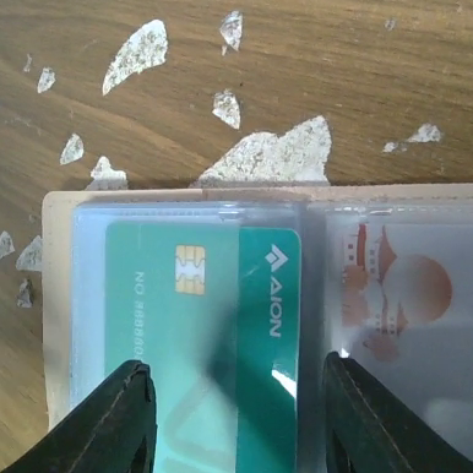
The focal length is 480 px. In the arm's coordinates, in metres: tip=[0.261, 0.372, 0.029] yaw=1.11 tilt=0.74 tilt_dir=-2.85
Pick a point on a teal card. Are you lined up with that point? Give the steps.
Teal card: pixel (204, 299)
Going straight down, the gripper lands at: (252, 381)
Gap right in the picture ≈ -0.012 m
Gap up in the picture ≈ 0.017 m
Picture right, in the arm's axes = (cos(yaw), sin(yaw)) = (cos(1.11), sin(1.11)) = (0.445, 0.896)
Picture up, in the arm's axes = (-sin(yaw), cos(yaw)) = (-0.896, 0.445)
Move = gap right × picture right + gap up × picture up = -0.012 × (0.445, 0.896) + 0.017 × (-0.896, 0.445) = (-0.021, -0.003) m
New position = tip + move = (0.261, 0.372) + (-0.021, -0.003) = (0.240, 0.369) m
Length of the move = √((-0.021)² + (-0.003)²) = 0.021 m
Lined up (within 0.02 m)? 0.021 ≥ 0.02, so no
